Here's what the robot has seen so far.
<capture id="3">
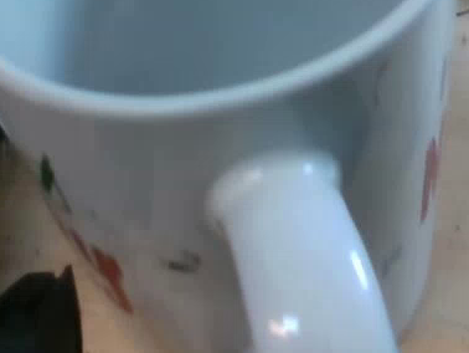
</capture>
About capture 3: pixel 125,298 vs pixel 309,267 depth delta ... 5 cm
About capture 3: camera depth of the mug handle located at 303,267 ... 9 cm
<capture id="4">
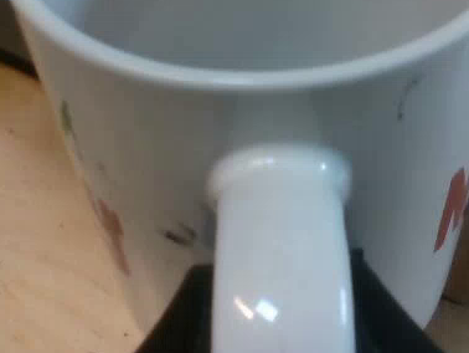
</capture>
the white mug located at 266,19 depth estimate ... 18 cm
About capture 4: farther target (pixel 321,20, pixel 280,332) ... pixel 321,20
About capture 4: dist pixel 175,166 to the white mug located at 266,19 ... 8 cm
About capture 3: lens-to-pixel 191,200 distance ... 11 cm
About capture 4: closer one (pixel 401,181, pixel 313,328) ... pixel 313,328
